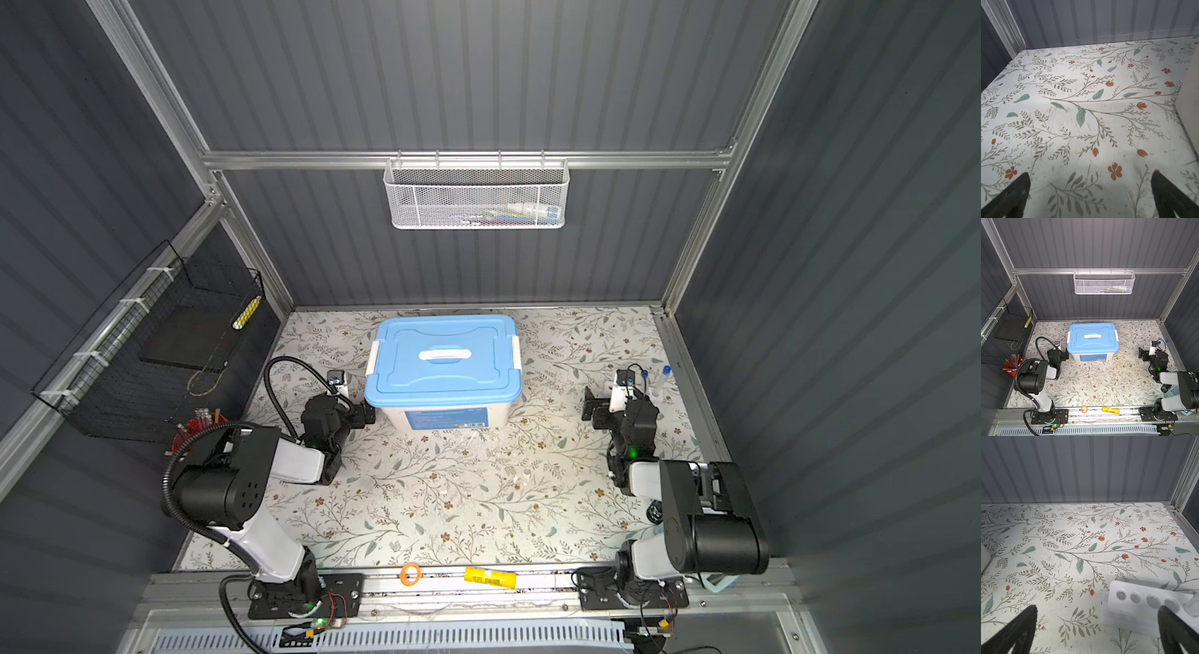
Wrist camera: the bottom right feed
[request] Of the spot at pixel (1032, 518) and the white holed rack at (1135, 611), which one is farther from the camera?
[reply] The spot at pixel (1032, 518)
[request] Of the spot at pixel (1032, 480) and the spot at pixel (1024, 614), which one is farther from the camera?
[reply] The spot at pixel (1032, 480)
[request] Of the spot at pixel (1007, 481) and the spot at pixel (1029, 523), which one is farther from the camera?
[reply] The spot at pixel (1007, 481)
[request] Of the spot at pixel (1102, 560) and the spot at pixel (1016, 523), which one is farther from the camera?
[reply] The spot at pixel (1016, 523)
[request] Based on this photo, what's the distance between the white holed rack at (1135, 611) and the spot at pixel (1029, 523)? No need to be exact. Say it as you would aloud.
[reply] Three hundred forty-seven millimetres
